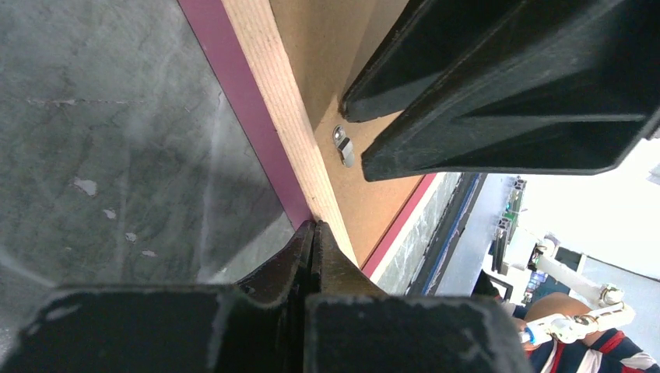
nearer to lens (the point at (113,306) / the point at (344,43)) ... The point at (113,306)
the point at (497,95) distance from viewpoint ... 10 cm
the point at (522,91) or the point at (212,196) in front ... The point at (522,91)
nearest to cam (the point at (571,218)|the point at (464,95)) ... The point at (464,95)
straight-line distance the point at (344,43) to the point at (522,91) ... 7 cm
